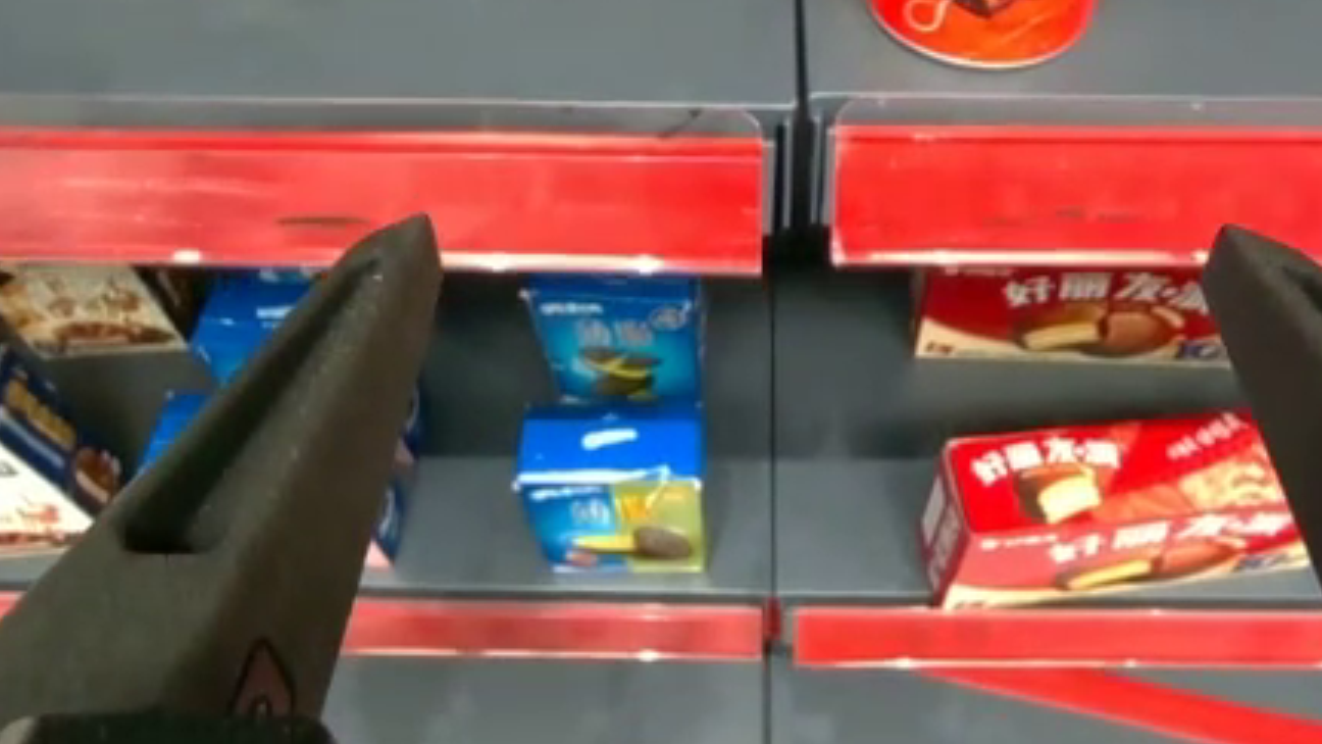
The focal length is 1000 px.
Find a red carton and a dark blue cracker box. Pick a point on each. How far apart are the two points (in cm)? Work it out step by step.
Red carton: at (1072, 509), depth ≈ 51.0 cm
Dark blue cracker box: at (610, 457), depth ≈ 49.4 cm
Difference across the image ≈ 23.5 cm
Depth difference = 51.0 - 49.4 = 1.6 cm
Total distance = √(difference across the image² + depth difference²) = √(23.5² + 1.6²) = 23.6 cm
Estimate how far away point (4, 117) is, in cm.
27.4
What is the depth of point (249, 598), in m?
0.076
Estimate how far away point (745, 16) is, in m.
0.293
